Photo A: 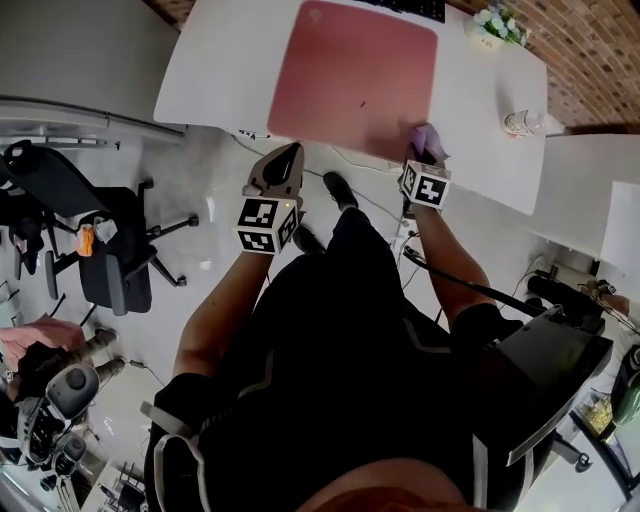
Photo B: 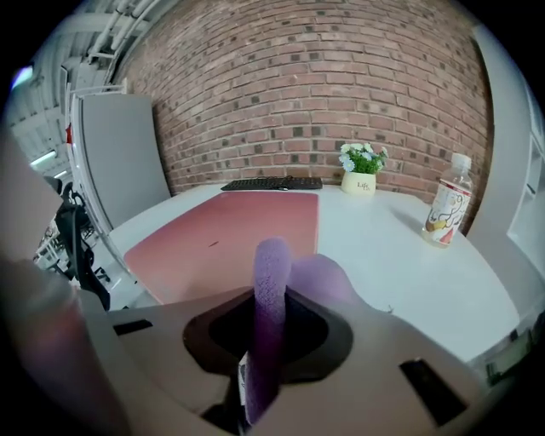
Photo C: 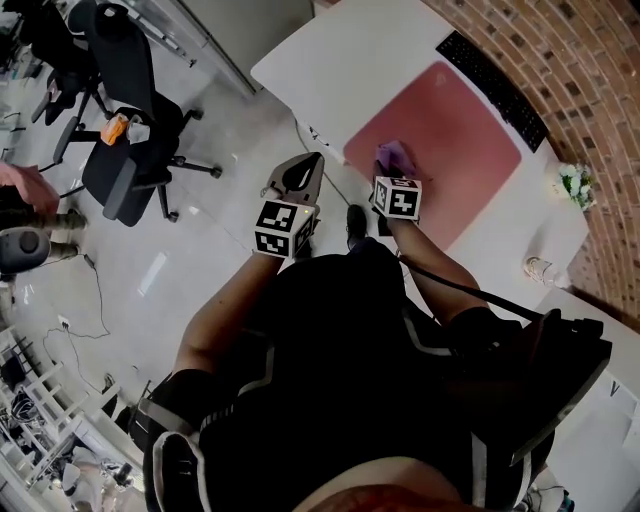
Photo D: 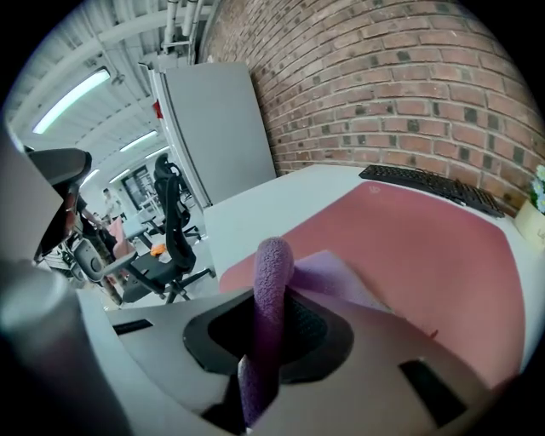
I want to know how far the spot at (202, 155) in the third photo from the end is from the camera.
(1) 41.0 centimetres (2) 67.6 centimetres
2

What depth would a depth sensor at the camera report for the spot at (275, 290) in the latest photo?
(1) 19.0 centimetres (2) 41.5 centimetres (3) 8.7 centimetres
3

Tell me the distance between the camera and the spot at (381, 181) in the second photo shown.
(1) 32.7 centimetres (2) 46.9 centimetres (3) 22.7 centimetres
2

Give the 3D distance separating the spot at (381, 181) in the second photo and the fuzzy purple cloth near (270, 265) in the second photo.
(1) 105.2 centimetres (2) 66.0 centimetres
2

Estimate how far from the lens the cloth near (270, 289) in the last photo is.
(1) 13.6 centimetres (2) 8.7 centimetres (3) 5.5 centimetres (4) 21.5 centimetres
2

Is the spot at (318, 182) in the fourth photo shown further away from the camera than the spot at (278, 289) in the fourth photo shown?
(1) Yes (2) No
1

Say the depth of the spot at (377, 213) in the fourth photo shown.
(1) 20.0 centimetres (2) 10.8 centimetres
1

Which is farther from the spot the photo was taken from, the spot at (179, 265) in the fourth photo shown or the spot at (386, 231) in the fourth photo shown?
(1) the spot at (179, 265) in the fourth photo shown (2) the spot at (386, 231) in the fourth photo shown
1

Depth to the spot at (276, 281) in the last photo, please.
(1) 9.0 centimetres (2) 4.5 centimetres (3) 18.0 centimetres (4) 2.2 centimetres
1

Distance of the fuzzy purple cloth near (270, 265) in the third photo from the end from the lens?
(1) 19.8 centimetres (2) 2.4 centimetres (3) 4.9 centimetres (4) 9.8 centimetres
4

